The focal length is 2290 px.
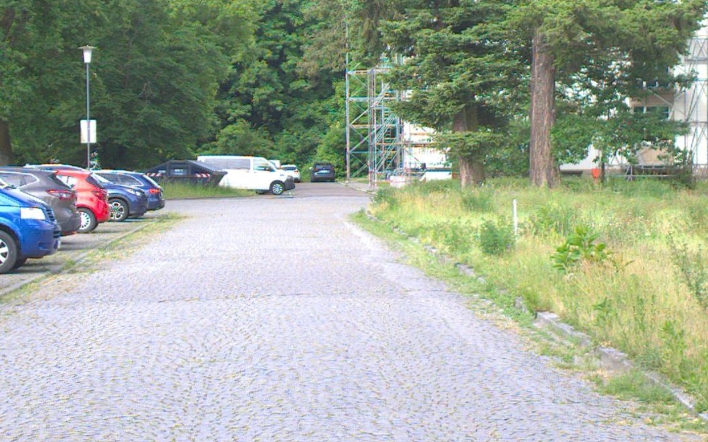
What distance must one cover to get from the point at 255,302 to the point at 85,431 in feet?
39.1

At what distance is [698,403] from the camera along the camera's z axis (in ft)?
48.6

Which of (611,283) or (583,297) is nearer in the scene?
(583,297)

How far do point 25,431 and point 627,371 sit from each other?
5949 mm

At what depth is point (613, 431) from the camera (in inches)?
520

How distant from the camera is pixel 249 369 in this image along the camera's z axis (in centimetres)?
1664

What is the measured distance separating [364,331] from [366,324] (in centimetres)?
95

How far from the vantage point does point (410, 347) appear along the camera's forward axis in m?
18.7

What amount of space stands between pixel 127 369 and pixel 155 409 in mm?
2665

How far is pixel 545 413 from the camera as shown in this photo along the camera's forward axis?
1397cm

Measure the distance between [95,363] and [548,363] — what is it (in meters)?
3.49

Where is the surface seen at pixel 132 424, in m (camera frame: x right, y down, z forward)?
(-1.29, 1.18, 13.30)

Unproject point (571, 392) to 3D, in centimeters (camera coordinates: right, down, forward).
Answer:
(146, 114, 1545)

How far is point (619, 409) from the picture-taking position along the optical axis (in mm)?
14525

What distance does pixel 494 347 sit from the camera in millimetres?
18998

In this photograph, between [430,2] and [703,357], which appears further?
[430,2]

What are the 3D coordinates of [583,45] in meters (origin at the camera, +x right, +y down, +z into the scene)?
(7.24, -5.53, 72.47)

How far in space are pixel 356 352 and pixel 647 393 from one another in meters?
3.14

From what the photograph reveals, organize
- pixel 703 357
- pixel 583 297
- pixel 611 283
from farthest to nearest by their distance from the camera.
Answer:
pixel 611 283, pixel 583 297, pixel 703 357

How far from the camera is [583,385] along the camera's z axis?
1617 cm

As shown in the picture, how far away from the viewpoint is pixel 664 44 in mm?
74569

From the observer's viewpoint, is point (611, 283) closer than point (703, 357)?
No

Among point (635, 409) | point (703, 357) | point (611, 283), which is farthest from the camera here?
point (611, 283)
